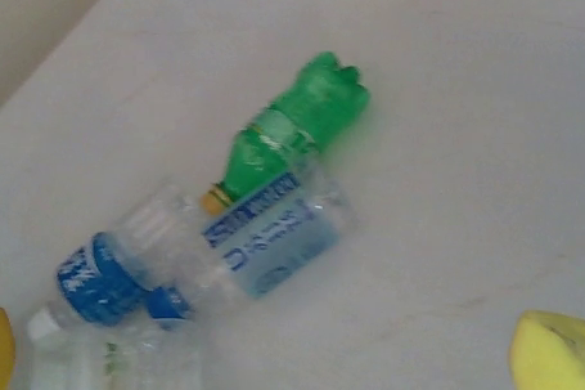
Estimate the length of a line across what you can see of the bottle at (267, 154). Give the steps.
True size ≈ 16.1 cm
Edge pixels: (209, 213), (355, 67)
Size in the image = √((355 - 209)² + (213 - 67)²) = 206 px
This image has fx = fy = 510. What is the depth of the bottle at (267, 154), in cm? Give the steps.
Distance from the camera = focal length · true size / size in the image = 510 · 16.1 / 206 = 39.9 cm
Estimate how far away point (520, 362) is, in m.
0.092
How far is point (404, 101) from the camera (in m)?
0.423
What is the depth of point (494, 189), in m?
0.354
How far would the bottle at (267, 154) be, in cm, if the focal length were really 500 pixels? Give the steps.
Distance from the camera = focal length · true size / size in the image = 500 · 16.1 / 206 = 39.1 cm
